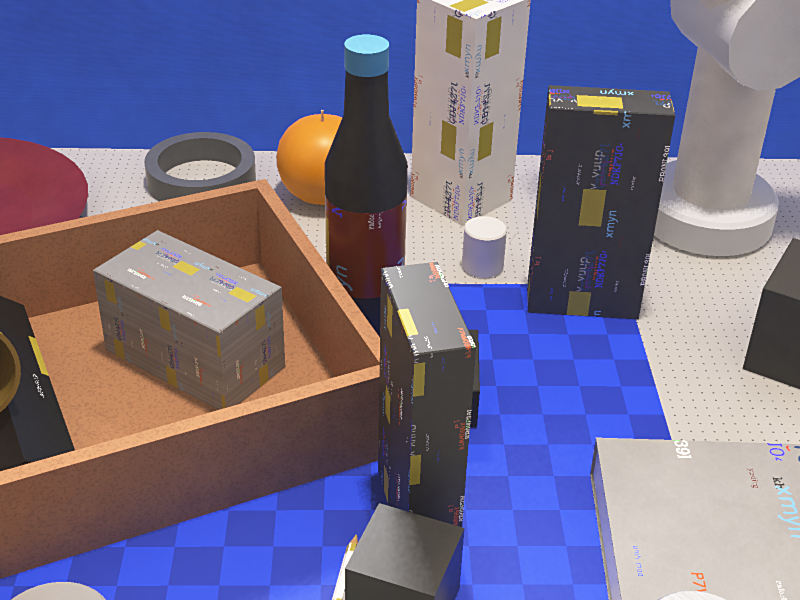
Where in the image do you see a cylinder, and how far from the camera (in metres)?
[484, 247], 0.961 metres

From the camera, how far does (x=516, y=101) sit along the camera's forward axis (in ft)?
3.33

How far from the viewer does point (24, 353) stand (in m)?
0.82

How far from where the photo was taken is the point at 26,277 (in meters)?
0.90

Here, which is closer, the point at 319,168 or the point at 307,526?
the point at 307,526

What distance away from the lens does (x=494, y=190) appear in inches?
41.45

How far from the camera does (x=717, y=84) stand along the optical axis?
0.95 m

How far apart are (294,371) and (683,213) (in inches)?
14.35

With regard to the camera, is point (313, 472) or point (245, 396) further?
point (245, 396)

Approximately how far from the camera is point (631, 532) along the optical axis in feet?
2.35

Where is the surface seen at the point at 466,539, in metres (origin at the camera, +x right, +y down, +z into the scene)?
(0.042, 0.152, 0.752)

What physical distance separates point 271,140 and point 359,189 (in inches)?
17.21

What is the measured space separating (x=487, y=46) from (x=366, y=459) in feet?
1.18

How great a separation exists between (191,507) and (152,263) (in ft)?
0.63

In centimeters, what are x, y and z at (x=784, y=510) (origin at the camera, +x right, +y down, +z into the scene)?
(23.7, 13.0, 73.2)

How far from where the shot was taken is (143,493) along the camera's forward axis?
73.0 centimetres

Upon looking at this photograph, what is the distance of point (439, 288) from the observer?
2.237 ft

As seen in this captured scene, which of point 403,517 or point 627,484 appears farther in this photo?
point 627,484
